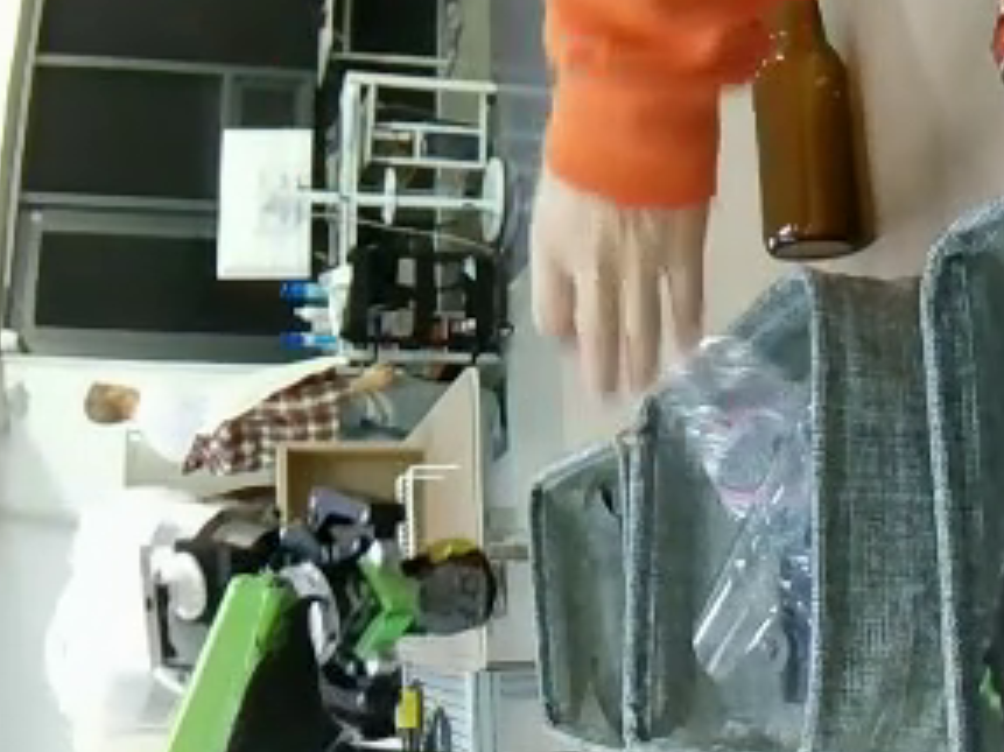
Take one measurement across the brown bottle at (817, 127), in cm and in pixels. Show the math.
Physical span ≈ 5.2 cm
Opposite edges: (758, 136), (852, 123)
Apparent span = √((852 − 758)² + (136 − 123)²) = 95 px
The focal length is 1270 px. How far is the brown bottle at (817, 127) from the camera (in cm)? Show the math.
Depth = focal length × physical span / apparent span = 1270 × 5.2 / 95 = 69.5 cm
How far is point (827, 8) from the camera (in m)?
0.742
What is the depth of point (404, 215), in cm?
465.2
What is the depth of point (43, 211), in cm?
551.6
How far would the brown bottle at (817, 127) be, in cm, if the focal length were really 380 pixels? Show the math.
Depth = focal length × physical span / apparent span = 380 × 5.2 / 95 = 20.8 cm
